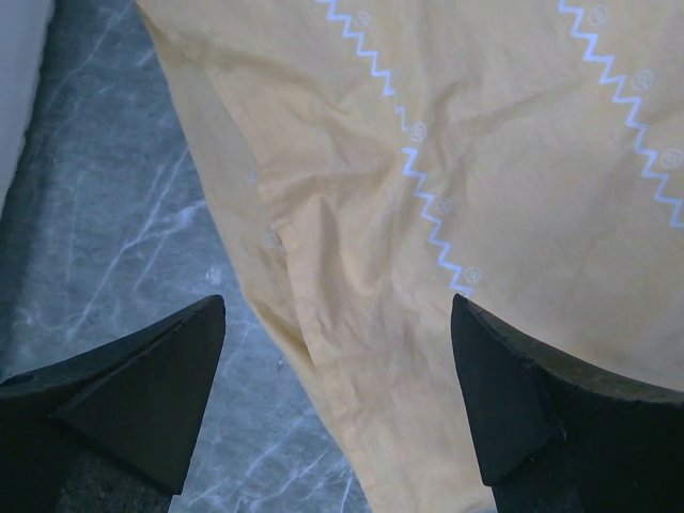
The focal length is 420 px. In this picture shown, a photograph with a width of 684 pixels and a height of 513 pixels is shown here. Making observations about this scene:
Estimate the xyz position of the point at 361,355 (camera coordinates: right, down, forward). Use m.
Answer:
(0.007, 0.067, 0.279)

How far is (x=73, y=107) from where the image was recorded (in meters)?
0.36

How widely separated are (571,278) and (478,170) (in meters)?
0.09

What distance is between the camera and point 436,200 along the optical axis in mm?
277

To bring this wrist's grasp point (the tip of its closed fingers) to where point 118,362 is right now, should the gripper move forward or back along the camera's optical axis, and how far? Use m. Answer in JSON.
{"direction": "back", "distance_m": 0.063}

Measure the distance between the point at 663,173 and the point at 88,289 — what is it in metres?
0.44

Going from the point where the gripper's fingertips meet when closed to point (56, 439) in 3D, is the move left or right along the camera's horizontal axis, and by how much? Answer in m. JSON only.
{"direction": "left", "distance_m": 0.041}

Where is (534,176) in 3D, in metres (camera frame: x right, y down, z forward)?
(0.118, -0.050, 0.268)

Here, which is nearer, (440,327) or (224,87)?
(440,327)

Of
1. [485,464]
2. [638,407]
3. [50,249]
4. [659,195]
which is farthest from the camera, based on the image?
[50,249]

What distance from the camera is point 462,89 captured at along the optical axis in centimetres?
27.6

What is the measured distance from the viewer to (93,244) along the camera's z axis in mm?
361

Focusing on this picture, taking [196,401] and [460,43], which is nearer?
[196,401]

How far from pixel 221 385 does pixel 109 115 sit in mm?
243

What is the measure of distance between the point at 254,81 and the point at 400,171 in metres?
0.13

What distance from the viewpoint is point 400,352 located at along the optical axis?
11.20 inches

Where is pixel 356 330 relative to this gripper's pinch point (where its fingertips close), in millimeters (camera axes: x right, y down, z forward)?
(9, 33, 132)

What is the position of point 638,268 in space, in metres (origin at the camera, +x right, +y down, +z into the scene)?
(0.177, 0.009, 0.255)

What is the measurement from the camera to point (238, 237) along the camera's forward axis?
31.3 cm

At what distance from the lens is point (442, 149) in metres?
0.28

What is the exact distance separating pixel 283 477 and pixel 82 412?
0.29 m

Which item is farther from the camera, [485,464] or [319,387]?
[319,387]

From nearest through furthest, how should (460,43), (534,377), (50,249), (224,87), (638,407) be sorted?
(638,407), (534,377), (460,43), (224,87), (50,249)

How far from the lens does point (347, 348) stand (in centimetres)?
27.6

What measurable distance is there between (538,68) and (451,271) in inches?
5.53

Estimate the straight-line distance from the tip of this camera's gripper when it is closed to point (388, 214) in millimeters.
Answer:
141

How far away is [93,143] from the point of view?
0.36 m
